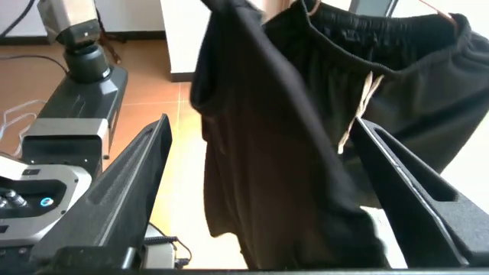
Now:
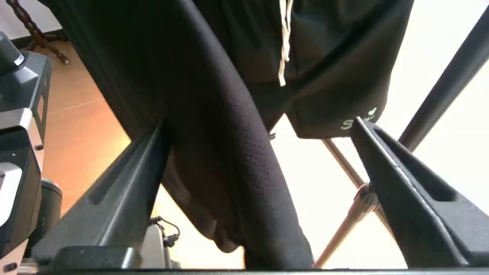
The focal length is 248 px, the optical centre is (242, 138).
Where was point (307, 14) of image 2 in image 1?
[383, 100]
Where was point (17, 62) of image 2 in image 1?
[104, 74]
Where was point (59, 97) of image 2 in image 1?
hidden
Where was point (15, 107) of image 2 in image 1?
[95, 115]
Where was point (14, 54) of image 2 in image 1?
[103, 67]
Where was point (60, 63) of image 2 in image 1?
[114, 62]
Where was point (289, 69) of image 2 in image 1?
[349, 140]
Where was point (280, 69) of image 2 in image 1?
[342, 138]
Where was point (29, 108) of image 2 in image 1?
[106, 119]
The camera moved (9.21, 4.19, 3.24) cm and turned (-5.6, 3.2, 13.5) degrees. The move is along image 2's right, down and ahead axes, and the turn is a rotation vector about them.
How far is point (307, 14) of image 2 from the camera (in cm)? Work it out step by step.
In image 1: (383, 100)
Lens distortion: small
With the camera's turn undone = (383, 100) rotated by (5.6, -3.2, -13.5) degrees = (353, 46)
Disparity in x = 353 − 307 = 46 px
Pixels from centre = 353 − 242 = 111 px
Depth = (focal length × move right − pixels from centre × move ahead) ÷ disparity = (248 × 9.21 − 111 × 3.24) ÷ 46 = (2284.08 − 359.64) ÷ 46 = 1924.44 ÷ 46 = 41.8 cm
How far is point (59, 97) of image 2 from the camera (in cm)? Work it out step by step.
In image 1: hidden, so can't triangulate
Depth by eye ≈ 187.8 cm
